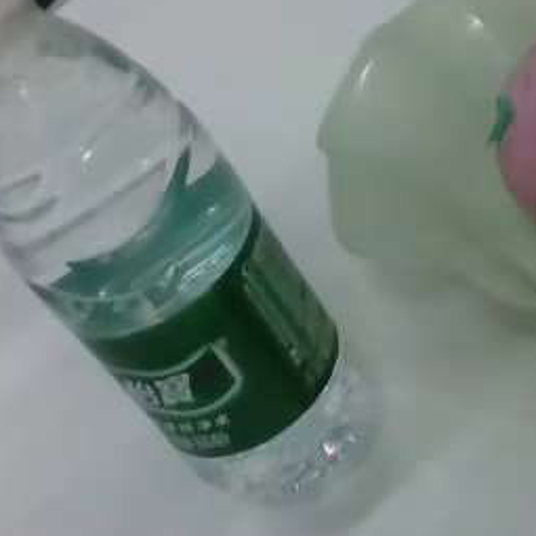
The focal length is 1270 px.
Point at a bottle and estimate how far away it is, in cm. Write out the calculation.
Position in the image: (106, 192)
Opposite edges: (29, 284), (208, 135)
Size in the image = sqrt((208 - 29)^2 + (284 - 135)^2) = 233 px
Actual size: about 5.7 cm
Depth = focal length * actual size / size in the image = 1270 * 5.7 / 233 = 31.1 cm
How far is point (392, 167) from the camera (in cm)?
43.9
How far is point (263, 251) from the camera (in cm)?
32.9
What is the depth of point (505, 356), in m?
0.406
